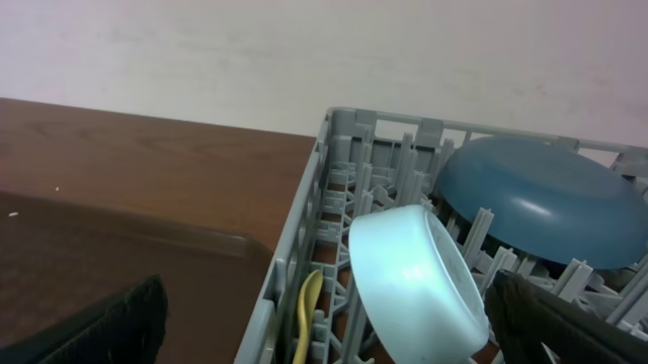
The gap from the gripper tips to the bowl located at <417, 288> is around 10.4 cm.
